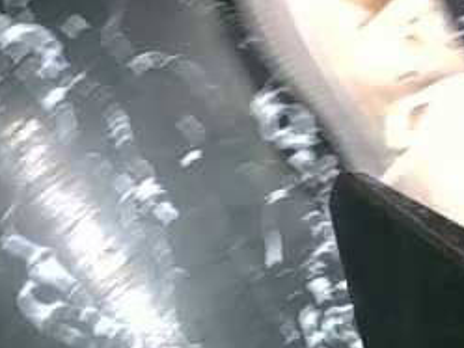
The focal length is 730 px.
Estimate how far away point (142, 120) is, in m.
0.390
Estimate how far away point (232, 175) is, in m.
0.405
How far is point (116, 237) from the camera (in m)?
0.379
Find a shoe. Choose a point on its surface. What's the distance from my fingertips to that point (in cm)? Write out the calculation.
Where the fingertips would meet: pixel (123, 186), depth ≈ 14.9 cm
Shoe: pixel (351, 21), depth ≈ 37.7 cm
Ahead = object depth - fingertip depth = 37.7 - 14.9 = 22.8 cm
Right of the fingertips ≈ 11.5 cm
Down from the fingertips ≈ -5.6 cm
Total distance = √(ahead² + right² + down²) = √(22.8² + 11.5² + (-5.6)²) = 26.1 cm
